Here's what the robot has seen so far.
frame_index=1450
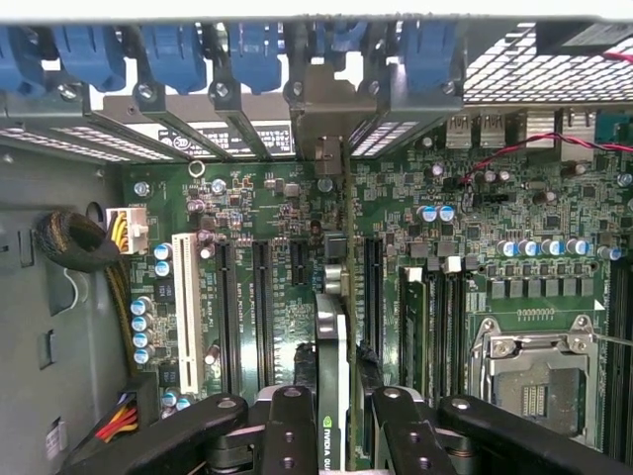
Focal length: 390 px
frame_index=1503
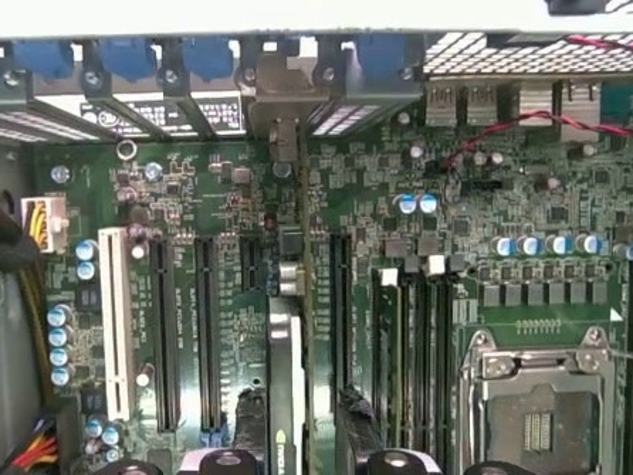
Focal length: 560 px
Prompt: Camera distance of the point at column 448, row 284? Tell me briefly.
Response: About 10.3 inches from the camera.

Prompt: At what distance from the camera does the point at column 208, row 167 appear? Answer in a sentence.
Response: The depth is 9.9 inches.

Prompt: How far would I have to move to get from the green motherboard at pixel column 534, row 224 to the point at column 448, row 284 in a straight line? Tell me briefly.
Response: Around 2.0 inches.

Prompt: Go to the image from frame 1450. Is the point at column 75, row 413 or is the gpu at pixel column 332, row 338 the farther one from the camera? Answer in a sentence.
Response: The point at column 75, row 413 is farther.

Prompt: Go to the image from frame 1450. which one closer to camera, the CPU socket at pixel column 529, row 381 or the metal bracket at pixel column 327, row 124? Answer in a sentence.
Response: I'd say the metal bracket.

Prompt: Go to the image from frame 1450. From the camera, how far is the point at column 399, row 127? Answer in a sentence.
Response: The point at column 399, row 127 sits about 5.1 inches away.

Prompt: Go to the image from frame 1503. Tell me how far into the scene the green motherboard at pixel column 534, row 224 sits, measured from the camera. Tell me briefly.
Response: Depth: 10.6 inches.

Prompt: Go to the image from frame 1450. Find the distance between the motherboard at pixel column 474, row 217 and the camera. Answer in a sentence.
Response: I'd estimate 8.6 inches.

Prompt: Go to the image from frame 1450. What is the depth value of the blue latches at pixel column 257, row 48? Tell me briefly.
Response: About 3.6 inches.

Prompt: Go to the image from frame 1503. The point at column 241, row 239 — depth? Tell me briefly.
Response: 10.0 inches, roughly.

